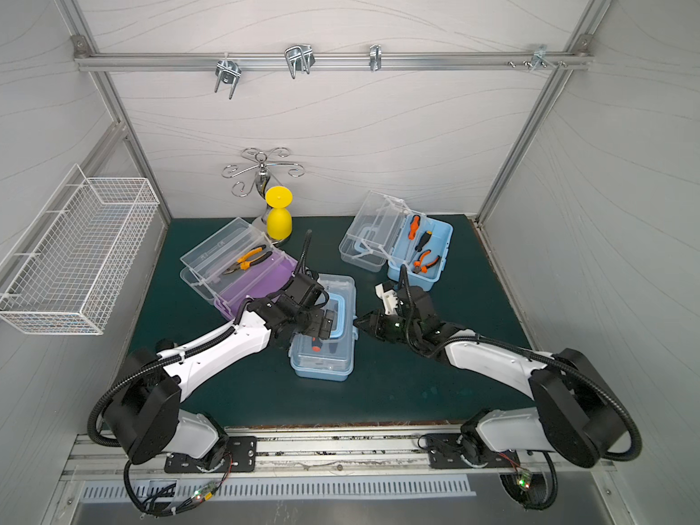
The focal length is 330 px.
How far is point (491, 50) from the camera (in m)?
0.830
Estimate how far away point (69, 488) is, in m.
0.704
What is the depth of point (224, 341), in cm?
51.0
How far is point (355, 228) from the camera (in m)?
1.187
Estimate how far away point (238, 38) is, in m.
0.799
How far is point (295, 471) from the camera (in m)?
0.735
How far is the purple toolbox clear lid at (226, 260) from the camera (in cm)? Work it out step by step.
True span: about 26.5 cm
Edges: (192, 289), (260, 232)
Span in the image = sqrt((260 - 192)^2 + (289 - 232)^2) = 89 px
Distance = focal length * true span / span in the image = 330 * 26.5 / 89 = 98.3 cm
